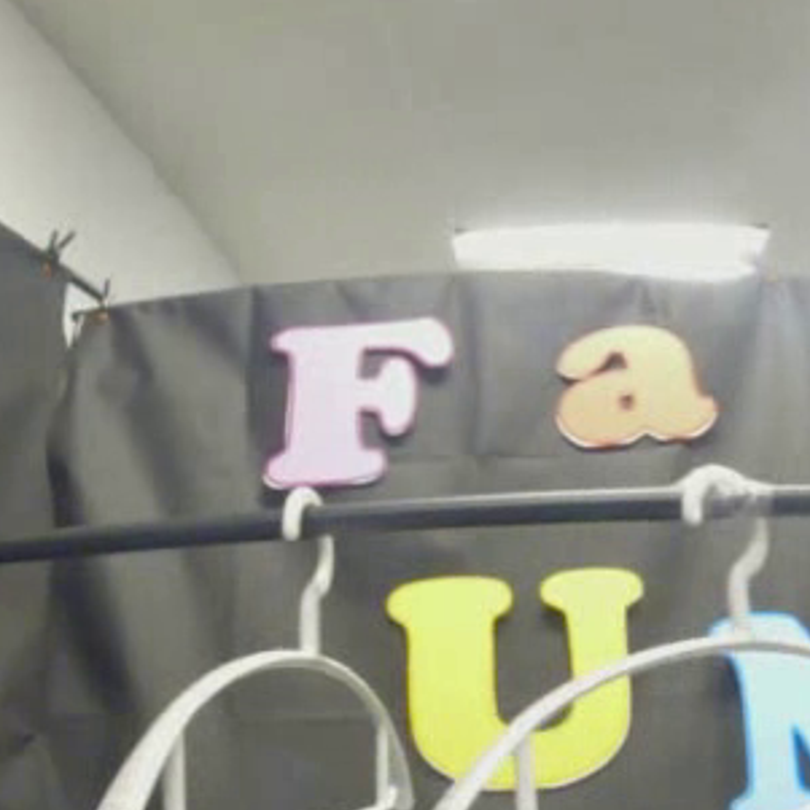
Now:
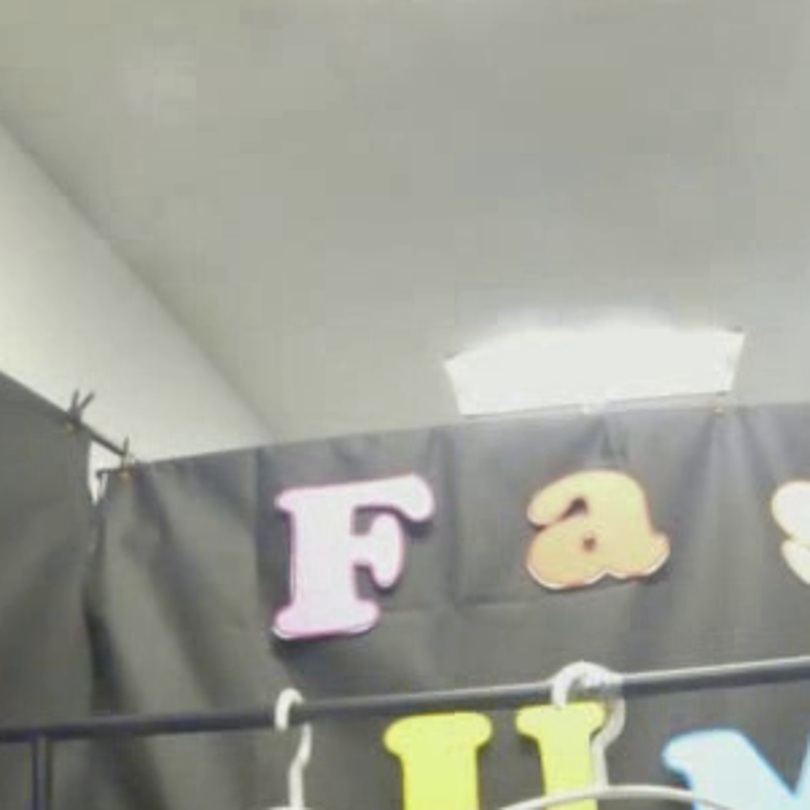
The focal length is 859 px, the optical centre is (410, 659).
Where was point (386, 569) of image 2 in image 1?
[396, 415]
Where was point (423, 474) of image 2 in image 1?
[441, 320]
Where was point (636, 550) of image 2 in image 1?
[679, 411]
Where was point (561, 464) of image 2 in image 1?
[594, 319]
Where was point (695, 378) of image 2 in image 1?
[719, 268]
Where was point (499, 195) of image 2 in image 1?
[523, 69]
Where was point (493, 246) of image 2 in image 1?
[513, 122]
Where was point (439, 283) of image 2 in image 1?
[452, 159]
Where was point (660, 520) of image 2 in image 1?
[706, 383]
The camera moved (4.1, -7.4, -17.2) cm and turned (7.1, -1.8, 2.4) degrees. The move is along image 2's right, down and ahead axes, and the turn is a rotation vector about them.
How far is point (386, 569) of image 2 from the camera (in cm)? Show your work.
In image 1: (396, 415)
Lens distortion: too large to triangulate
Depth ≈ 141.2 cm
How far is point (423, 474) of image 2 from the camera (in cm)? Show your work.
In image 1: (441, 320)
Lens distortion: too large to triangulate
Depth ≈ 148.6 cm
